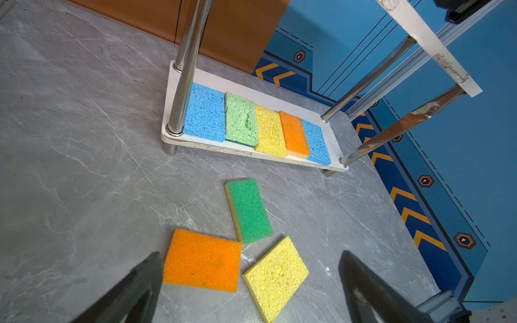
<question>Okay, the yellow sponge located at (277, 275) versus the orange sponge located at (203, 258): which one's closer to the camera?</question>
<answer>the orange sponge</answer>
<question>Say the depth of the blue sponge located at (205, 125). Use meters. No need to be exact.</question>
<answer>0.33 m</answer>
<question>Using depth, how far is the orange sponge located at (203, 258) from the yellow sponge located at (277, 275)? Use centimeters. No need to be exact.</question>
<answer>14 cm</answer>
